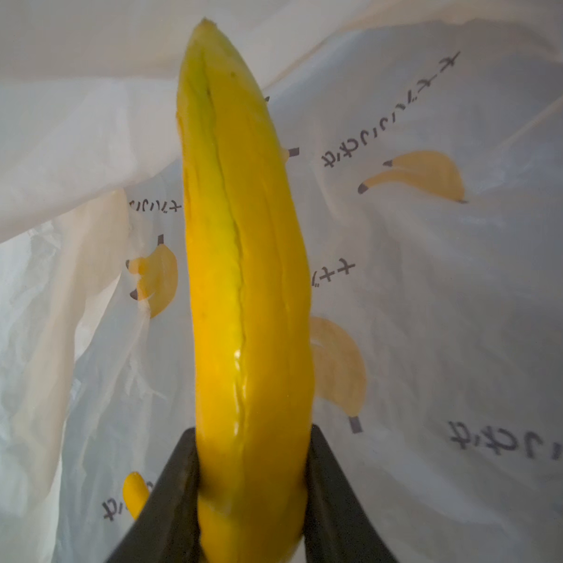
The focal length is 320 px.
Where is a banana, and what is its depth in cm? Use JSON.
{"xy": [245, 268], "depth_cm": 7.3}
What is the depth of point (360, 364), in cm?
17.9
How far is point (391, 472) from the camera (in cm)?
15.2
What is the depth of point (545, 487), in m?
0.124
